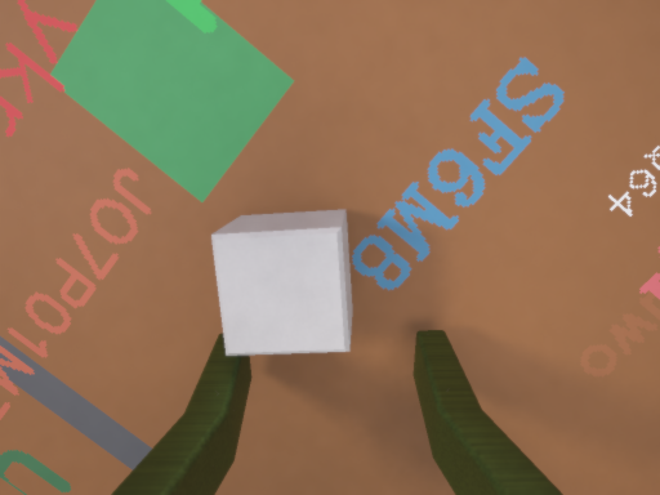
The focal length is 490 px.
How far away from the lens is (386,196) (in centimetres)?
13.8

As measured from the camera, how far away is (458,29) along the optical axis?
0.419 feet

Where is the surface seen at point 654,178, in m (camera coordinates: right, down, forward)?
(0.087, -0.019, 0.132)

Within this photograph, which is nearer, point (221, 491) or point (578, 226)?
point (578, 226)

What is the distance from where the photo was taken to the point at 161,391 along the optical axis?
15.7 cm

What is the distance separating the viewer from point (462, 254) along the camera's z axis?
0.461ft

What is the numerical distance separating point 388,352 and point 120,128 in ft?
0.332

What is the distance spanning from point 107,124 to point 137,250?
0.121 ft

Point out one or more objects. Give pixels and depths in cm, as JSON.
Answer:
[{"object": "block", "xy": [285, 282], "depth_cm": 11.4}]

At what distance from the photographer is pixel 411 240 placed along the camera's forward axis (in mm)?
141

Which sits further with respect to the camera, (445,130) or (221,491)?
(221,491)

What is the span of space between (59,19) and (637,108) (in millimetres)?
156

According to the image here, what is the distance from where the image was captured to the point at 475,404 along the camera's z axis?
110mm

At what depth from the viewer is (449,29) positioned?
128mm

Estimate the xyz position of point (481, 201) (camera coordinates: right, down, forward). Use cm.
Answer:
(4.2, -1.3, 13.7)

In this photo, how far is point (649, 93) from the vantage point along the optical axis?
0.128 meters

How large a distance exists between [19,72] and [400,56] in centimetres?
10.6
